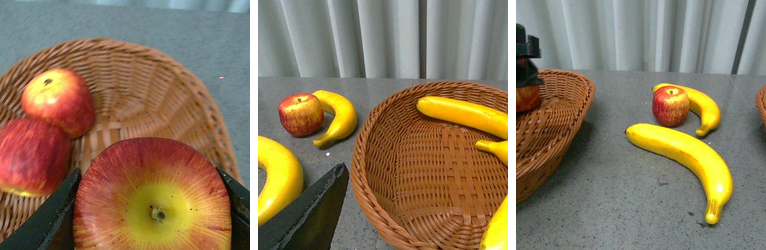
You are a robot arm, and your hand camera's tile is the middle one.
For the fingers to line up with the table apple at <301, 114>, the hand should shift 19 cm to the left.
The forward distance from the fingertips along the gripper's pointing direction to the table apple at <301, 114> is 24 cm.
